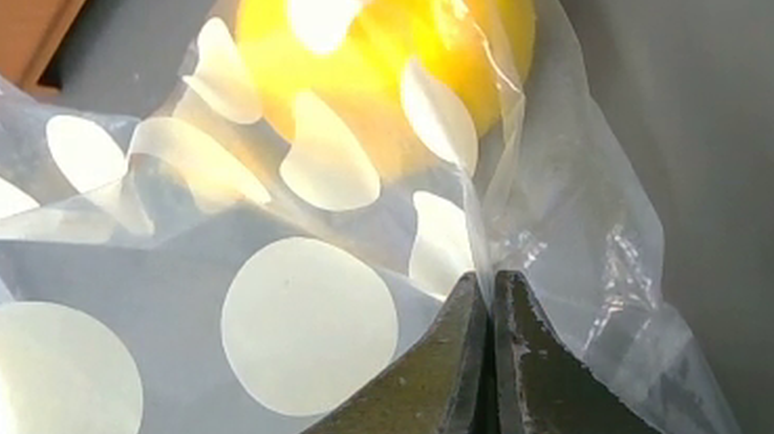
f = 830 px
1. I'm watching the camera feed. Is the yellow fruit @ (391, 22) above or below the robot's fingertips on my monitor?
The yellow fruit @ (391, 22) appears above the robot's fingertips in the picture.
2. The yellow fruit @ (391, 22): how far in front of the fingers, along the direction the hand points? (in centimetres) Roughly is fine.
5 centimetres forward.
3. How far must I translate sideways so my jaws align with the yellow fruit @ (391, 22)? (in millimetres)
Something like 20 millimetres left.
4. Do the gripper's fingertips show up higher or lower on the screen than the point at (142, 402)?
In the frame, the gripper's fingertips appear higher than the point at (142, 402).
